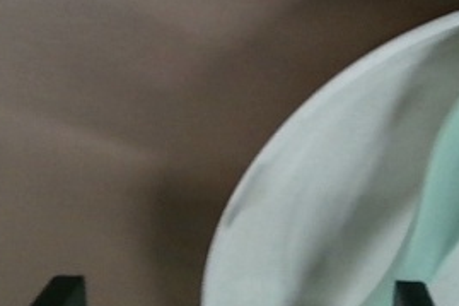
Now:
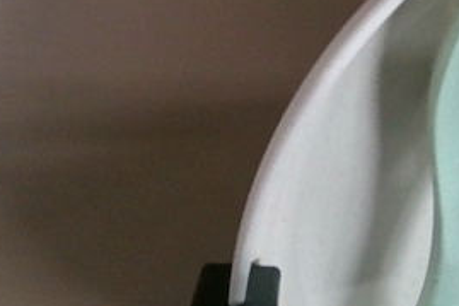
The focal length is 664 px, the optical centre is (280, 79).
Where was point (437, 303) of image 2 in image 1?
moved
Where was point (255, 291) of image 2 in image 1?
on the gripper
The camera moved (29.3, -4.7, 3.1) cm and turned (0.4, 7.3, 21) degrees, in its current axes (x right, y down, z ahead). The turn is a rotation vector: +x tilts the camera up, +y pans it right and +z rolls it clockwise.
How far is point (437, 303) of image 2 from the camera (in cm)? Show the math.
In image 1: it moved, so can't triangulate
Depth by eye ~ 17.1 cm
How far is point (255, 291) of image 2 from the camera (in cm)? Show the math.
In image 1: it moves with the camera, so can't triangulate
Depth by eye ~ 14.5 cm
